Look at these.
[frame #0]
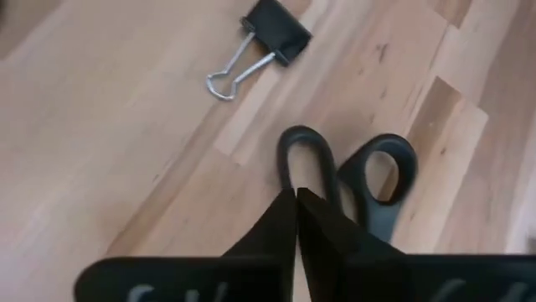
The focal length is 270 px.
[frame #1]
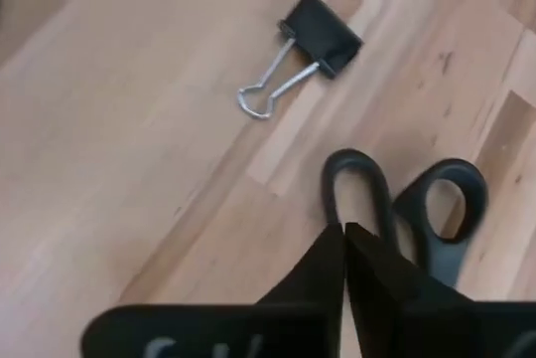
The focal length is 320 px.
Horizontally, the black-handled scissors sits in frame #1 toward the right.
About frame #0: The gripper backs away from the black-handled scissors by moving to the left.
